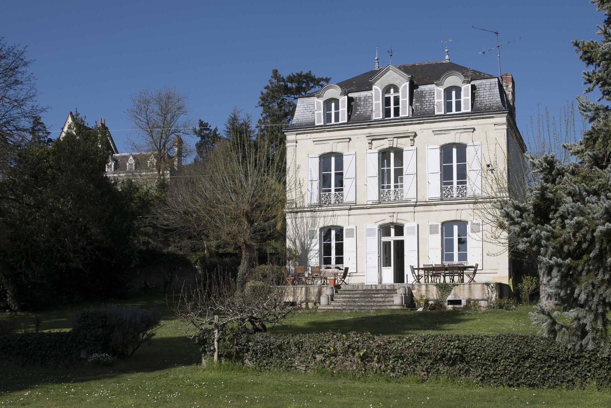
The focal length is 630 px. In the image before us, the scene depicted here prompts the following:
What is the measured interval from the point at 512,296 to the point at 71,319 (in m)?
13.9

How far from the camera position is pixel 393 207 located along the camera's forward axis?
22766 mm

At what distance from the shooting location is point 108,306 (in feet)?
41.1

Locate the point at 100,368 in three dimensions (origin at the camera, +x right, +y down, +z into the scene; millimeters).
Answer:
(-3726, 2973, 11398)

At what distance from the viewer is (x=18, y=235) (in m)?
19.6

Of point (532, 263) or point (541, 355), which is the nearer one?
point (541, 355)

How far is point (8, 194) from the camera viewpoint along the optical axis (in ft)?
57.5

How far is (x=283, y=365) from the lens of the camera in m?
10.4

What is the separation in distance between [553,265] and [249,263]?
56.2ft

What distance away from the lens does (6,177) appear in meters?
17.1

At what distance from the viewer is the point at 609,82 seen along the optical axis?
779 cm

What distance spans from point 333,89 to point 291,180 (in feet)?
12.6

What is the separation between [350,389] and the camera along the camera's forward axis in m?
9.04

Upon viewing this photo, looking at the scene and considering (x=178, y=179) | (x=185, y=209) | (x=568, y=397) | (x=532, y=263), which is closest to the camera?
(x=568, y=397)

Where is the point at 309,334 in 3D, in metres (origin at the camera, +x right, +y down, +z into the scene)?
(0.07, 2.17, 10.48)

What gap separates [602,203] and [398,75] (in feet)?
55.6

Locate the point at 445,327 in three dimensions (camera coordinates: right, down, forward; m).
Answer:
(3.36, 2.96, 15.05)

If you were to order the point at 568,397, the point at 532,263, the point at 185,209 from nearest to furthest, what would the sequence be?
the point at 568,397
the point at 532,263
the point at 185,209

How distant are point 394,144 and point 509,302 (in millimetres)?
7159

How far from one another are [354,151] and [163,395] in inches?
621

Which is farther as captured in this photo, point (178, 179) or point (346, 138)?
point (178, 179)

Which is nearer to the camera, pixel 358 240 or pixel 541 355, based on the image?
pixel 541 355

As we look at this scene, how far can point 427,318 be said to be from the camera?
16875 mm
